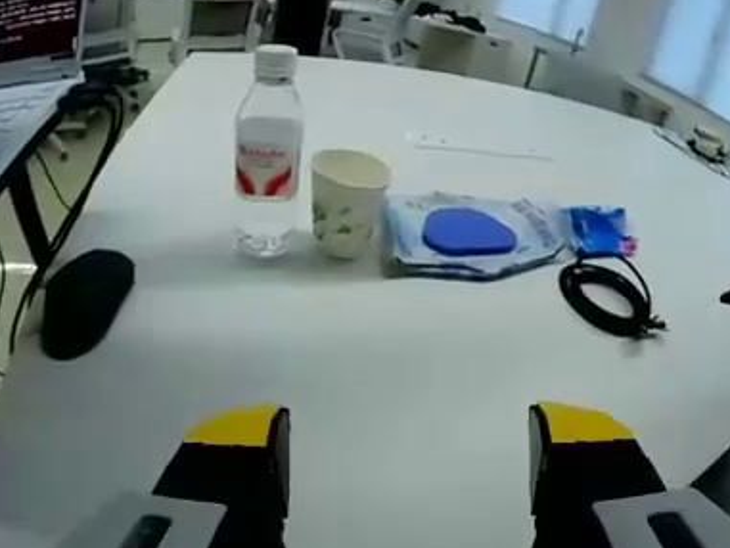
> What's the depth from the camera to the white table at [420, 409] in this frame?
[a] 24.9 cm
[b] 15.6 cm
[a]
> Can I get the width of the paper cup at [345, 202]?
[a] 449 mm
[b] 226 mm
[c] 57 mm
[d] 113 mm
[c]
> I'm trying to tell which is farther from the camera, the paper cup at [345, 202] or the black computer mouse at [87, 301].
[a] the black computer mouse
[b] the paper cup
[b]
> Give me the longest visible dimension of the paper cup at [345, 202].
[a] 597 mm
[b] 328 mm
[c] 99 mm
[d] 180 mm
[c]
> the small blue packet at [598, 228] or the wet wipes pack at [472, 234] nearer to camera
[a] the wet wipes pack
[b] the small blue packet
[a]
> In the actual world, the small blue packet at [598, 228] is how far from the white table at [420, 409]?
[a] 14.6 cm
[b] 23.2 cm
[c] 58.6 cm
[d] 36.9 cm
[d]
